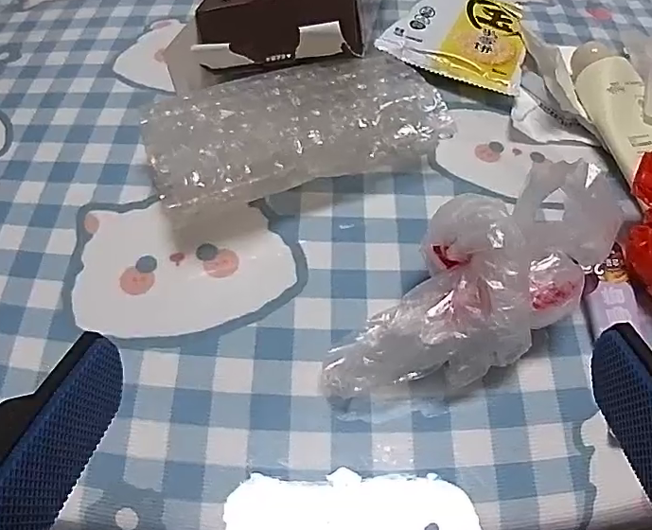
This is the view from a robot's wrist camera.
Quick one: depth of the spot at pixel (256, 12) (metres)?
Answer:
0.28 m
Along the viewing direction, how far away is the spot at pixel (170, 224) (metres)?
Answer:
0.26 m
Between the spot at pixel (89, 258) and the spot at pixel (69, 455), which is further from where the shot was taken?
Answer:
The spot at pixel (89, 258)
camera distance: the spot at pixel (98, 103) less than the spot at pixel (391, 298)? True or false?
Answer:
False
